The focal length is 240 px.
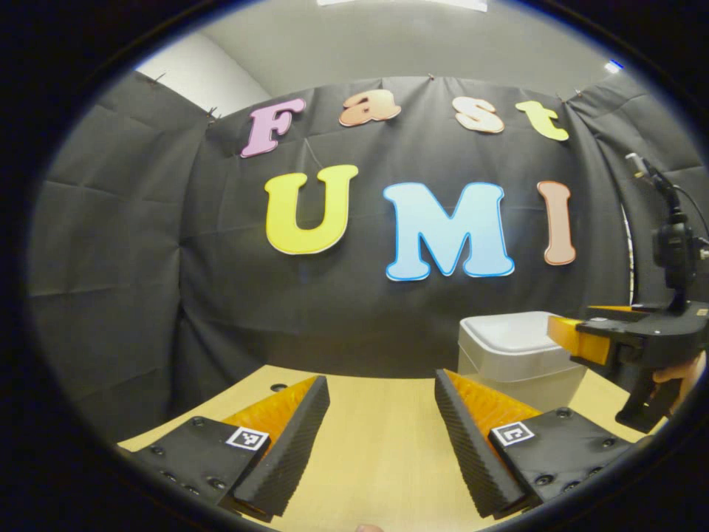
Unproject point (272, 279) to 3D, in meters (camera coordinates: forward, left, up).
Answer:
(0.795, 0.288, -0.054)

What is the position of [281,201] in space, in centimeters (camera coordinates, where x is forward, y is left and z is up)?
(79.6, 26.8, 26.2)

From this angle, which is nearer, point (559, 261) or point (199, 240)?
point (559, 261)

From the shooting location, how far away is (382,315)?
72.2cm

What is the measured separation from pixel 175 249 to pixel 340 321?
86.8 cm

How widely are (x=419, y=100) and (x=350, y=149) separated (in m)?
0.415

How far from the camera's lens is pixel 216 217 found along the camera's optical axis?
34.04 inches

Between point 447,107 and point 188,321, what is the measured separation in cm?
155.2

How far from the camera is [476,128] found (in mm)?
691

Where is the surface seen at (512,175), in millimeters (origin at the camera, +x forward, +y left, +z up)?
(658, -565, 380)

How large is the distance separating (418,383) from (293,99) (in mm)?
1465

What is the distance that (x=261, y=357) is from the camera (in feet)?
2.634

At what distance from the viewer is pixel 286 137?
83.5cm

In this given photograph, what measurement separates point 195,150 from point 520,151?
157.0 cm

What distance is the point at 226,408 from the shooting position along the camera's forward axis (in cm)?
49.5

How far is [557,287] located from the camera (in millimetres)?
609

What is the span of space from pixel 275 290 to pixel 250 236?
0.253 meters

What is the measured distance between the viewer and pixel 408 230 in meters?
0.709

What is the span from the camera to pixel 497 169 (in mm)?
671
